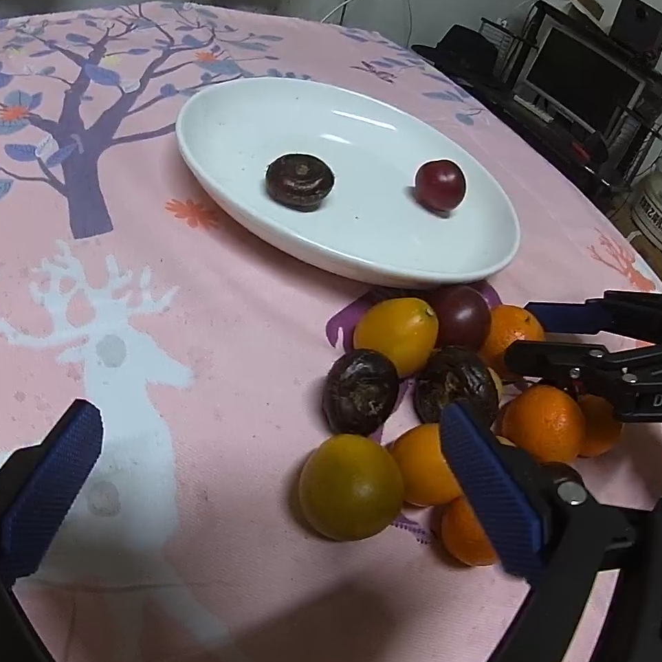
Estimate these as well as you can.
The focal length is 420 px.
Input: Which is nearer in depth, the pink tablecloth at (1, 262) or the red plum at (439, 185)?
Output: The pink tablecloth.
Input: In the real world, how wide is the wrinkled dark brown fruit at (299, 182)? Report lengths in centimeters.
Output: 4.2 cm.
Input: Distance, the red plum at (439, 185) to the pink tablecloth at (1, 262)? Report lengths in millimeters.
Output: 288 mm.
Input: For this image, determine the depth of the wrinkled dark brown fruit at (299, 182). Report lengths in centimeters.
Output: 25.2 cm.
